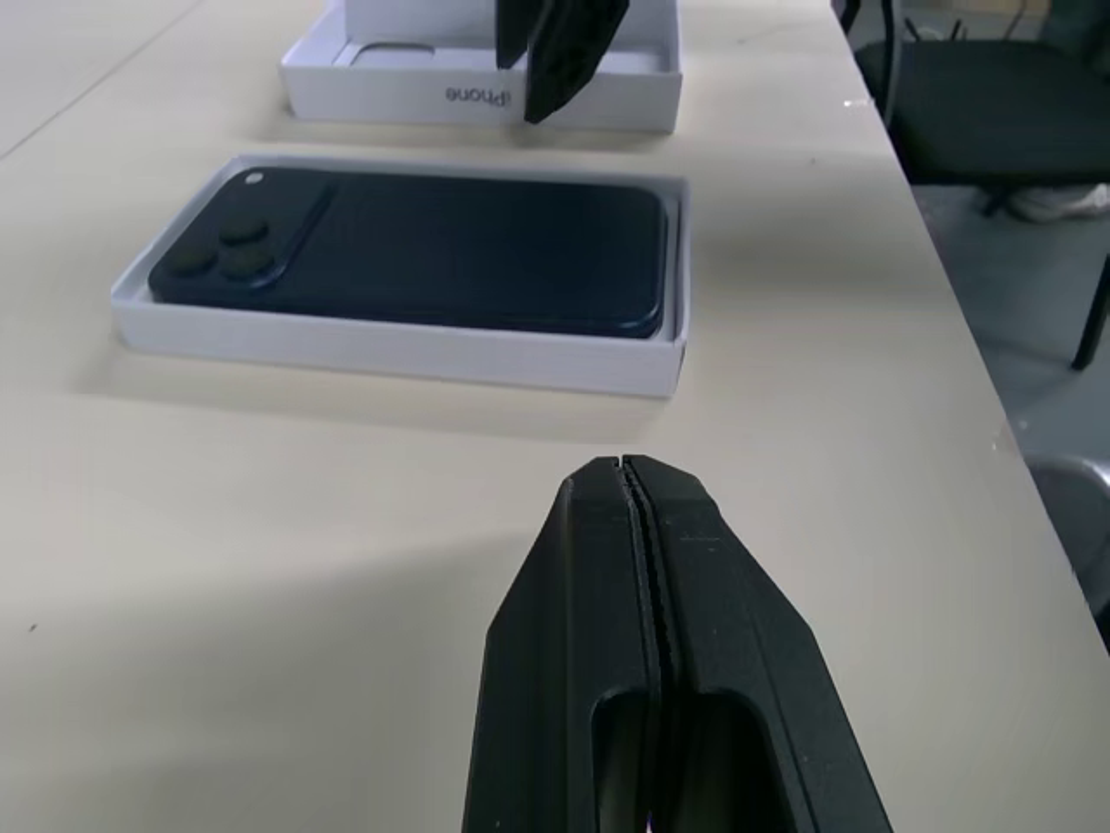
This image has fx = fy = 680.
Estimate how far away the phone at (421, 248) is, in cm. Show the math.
True span ≈ 15.0 cm
Edges: (182, 233), (665, 264)
Apparent span = sqrt((665 - 182)^2 + (264 - 233)^2) = 484 px
Distance from the camera = focal length * true span / apparent span = 680 * 15.0 / 484 = 21.1 cm
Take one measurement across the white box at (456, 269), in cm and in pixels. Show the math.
True span ≈ 16.7 cm
Edges: (150, 245), (689, 289)
Apparent span = sqrt((689 - 150)^2 + (289 - 245)^2) = 541 px
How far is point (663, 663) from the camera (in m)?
0.060
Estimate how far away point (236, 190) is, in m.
0.226
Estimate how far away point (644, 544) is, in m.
0.072
